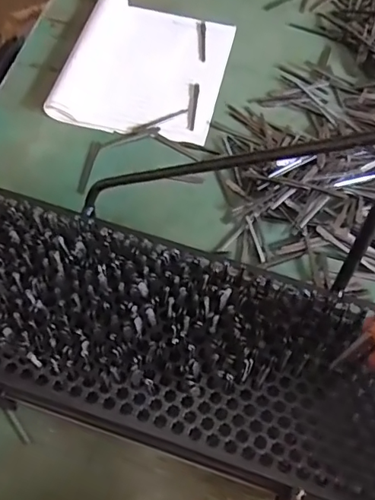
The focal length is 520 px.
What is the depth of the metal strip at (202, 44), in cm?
62.6
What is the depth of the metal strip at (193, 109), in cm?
57.1
